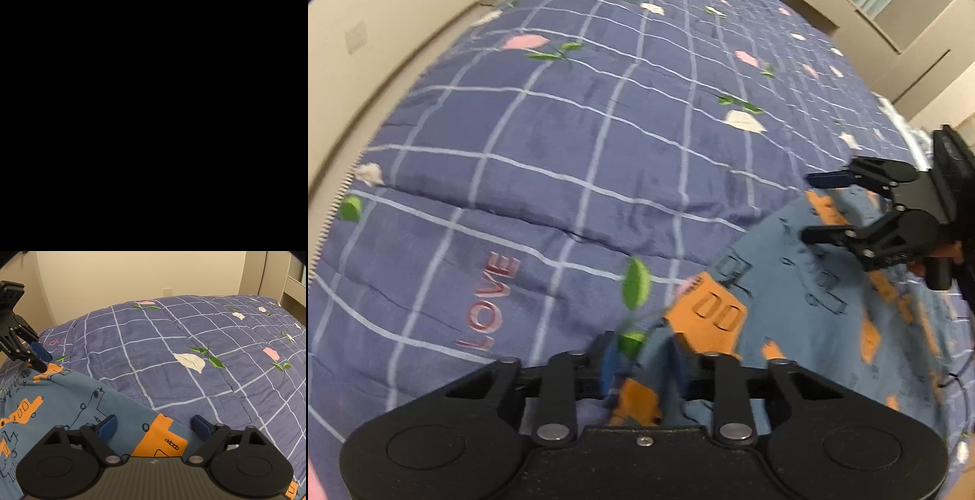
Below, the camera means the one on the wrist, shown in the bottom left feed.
Operator: I'm trying to figure out if the socket at 168,291 or the quilt at 191,385 is closer to the camera. Which?
Robot: quilt
Operator: Using depth, how far is the point at 117,267 from the socket at 168,291, in centimeters?
Robot: 48.8
Operator: Estimate depth: the point at 274,394. Measure in centimeters.
Robot: 16.8
Operator: Checking: how far is the point at 246,351 from my camera right now, in centimeters?
Robot: 22.6
Operator: How far back is the point at 84,296 relative to the point at 77,418, as seen by the camera, in centimeters?
Robot: 67.2
Operator: Tell me: the point at 117,267 or the point at 219,301, which is nearer the camera?
Robot: point at 219,301
Operator: Is distance camera to the pants at 66,396 smaller than 10 cm?
Robot: No
Operator: Distance of the point at 274,394 relative to the point at 246,351, in centimeters?
Robot: 10.1
